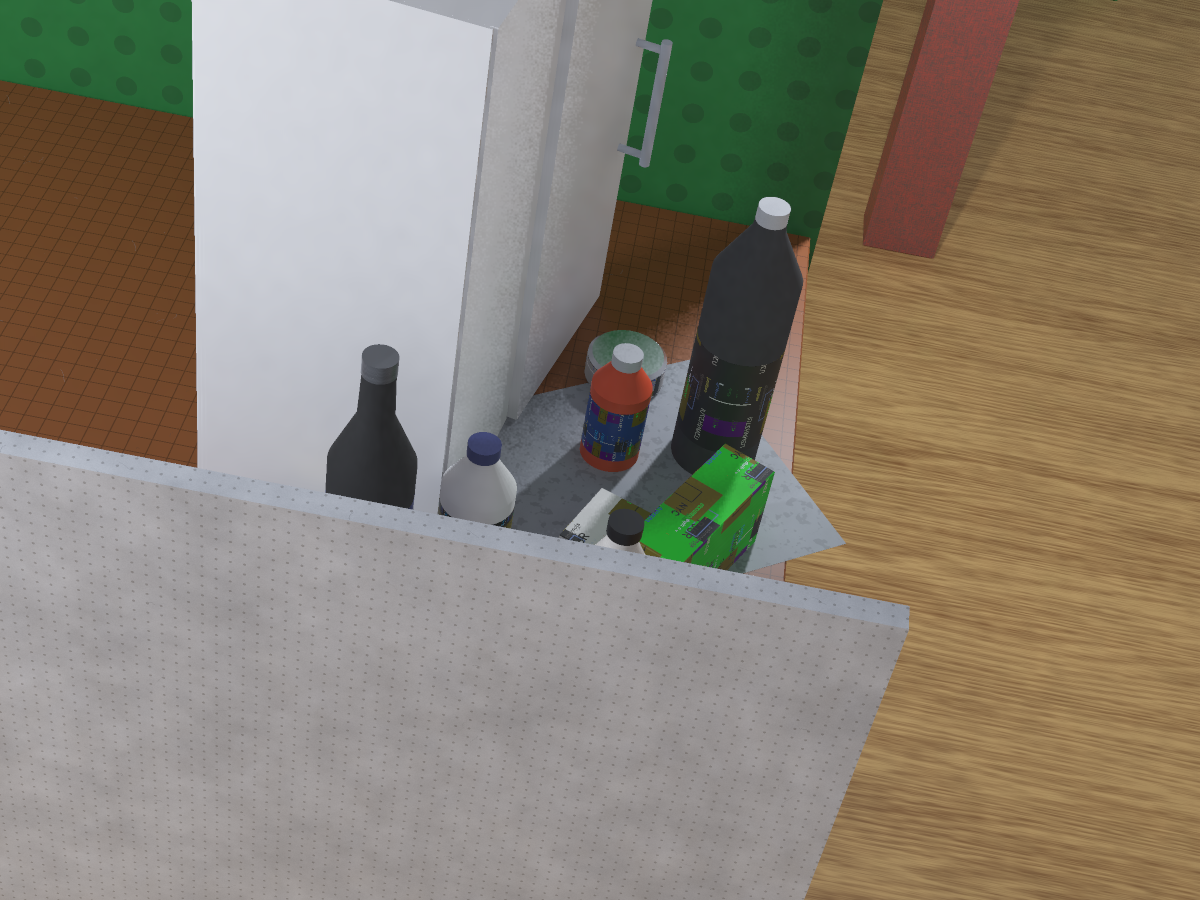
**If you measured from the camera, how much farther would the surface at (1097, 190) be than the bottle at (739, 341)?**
It's 1.78 m farther away.

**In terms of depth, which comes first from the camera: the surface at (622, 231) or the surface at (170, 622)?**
Closer: the surface at (170, 622)

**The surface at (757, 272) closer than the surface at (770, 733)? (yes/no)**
no

